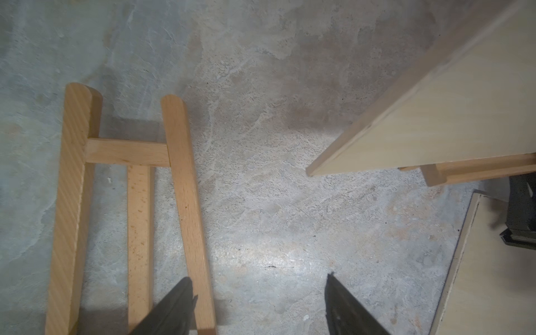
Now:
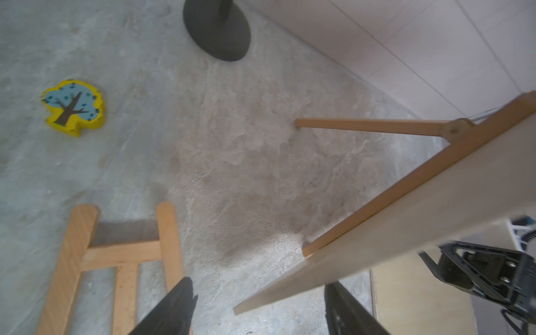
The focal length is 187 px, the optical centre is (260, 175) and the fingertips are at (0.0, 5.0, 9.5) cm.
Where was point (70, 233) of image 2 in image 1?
[67, 116]
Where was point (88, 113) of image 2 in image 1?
out of view
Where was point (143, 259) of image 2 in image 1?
[150, 162]
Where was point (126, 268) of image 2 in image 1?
[136, 169]
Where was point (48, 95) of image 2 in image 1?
out of view
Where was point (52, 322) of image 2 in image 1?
[67, 205]
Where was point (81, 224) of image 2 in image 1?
[77, 108]
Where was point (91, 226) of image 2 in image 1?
[88, 113]
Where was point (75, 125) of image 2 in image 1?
out of view
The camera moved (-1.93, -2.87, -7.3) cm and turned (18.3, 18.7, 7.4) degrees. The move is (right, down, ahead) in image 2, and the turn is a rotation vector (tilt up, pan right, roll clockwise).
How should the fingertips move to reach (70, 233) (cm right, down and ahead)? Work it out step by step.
Same point in image 1: (67, 116)
Lens distortion: small
Corrected for the turn = (67, 116) rotated by (-18.3, -18.7, -7.4) degrees = (-124, 206)
Parallax in x = -124 − 70 = -194 px
Pixels from centre = -124 − 260 = -384 px
Depth = (focal length × move right − pixels from centre × move ahead) / parallax = (187 × (-1.93) − (-384) × (-7.3)) / (-194) = (-360.91 − 2803.2) / (-194) = -3164.11 / (-194) = 16.3 cm
Right of the camera ≈ -16.6 cm
Down from the camera ≈ 4.7 cm
Offset = (right, down, depth) − fingertips = (-16.6, 4.7, 16.3) − (0.0, 5.0, 9.5) = (-16.6, -0.3, 6.8) cm
If I closed now, would that point be between the fingertips? no
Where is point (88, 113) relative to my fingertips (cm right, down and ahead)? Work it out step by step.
Same point in image 1: out of view, so can't triangulate
Depth by eye ≈ 20.1 cm
Right of the camera ≈ -18.5 cm
Down from the camera ≈ -6.3 cm
Offset = (right, down, depth) − fingertips = (-18.5, -6.3, 20.1) − (0.0, 5.0, 9.5) = (-18.5, -11.3, 10.6) cm
If I closed now, would that point be between the fingertips? no
